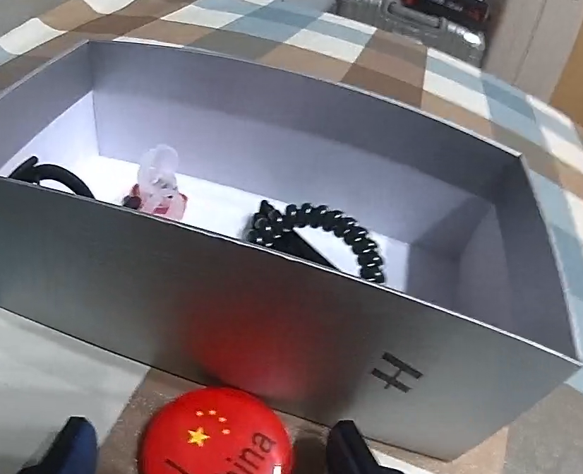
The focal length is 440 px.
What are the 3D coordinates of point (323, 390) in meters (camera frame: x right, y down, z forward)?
(0.009, 0.040, 0.111)

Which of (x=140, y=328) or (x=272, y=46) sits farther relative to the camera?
(x=272, y=46)

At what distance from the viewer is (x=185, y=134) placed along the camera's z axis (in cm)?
18.0

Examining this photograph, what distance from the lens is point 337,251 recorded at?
7.07 inches

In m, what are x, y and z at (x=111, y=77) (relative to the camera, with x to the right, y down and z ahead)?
(-0.073, -0.071, 0.166)

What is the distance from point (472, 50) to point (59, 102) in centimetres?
132.1

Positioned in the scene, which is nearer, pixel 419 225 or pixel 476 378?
pixel 476 378

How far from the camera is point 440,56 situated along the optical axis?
45.5 cm

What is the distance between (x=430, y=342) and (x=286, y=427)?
0.189 feet

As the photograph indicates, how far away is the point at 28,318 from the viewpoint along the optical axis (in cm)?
12.9

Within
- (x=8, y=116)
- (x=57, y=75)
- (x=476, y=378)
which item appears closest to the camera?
(x=476, y=378)

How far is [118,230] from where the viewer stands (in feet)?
0.291

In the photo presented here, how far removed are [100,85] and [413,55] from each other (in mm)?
356

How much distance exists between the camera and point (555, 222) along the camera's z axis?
9.90 inches

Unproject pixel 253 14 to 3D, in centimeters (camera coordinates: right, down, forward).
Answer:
(-3.0, -24.3, 42.8)

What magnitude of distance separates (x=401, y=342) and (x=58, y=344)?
10.7 cm

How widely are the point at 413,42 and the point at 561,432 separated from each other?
0.448 metres

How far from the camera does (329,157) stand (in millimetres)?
174

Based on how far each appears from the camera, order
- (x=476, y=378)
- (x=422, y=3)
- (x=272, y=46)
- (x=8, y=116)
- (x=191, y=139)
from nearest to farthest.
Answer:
(x=476, y=378)
(x=8, y=116)
(x=191, y=139)
(x=272, y=46)
(x=422, y=3)

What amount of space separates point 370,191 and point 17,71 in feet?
0.906

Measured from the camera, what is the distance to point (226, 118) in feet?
0.561

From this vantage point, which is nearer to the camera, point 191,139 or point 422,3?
point 191,139

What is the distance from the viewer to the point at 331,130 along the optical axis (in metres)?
0.166
